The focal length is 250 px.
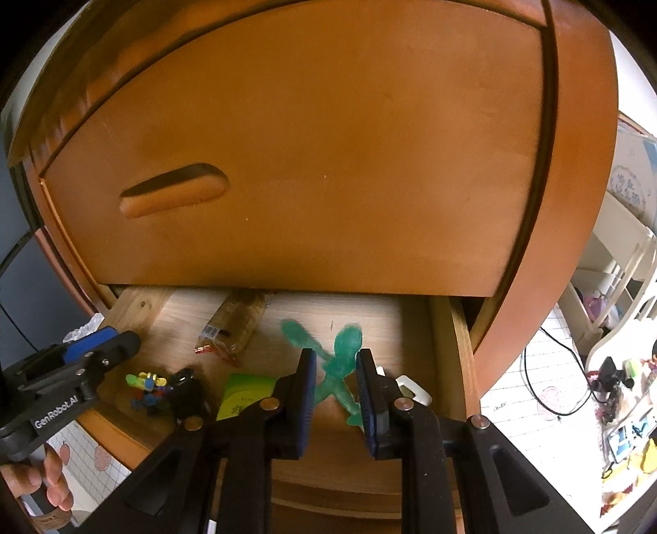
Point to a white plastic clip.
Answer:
[413, 390]

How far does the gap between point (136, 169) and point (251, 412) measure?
0.464 ft

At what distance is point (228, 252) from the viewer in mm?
144

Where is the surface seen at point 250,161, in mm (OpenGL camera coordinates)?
(-36, 54, -102)

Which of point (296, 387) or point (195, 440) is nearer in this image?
point (195, 440)

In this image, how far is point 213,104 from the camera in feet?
0.268

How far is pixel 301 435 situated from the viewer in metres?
0.064

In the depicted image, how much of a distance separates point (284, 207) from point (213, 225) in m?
0.046

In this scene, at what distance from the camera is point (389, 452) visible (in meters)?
0.061

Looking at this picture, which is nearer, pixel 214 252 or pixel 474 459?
pixel 474 459

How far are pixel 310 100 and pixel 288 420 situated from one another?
0.113m

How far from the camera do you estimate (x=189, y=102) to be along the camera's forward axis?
0.080m

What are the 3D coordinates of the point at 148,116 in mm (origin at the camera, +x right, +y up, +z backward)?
(-90, 82, -81)

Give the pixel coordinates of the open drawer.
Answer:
(442, 329)

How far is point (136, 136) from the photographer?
8.9cm

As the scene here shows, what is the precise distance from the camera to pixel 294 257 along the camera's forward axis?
0.140m

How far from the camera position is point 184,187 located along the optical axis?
11.4 cm

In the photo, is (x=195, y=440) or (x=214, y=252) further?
(x=214, y=252)

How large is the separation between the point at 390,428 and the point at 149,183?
172 mm
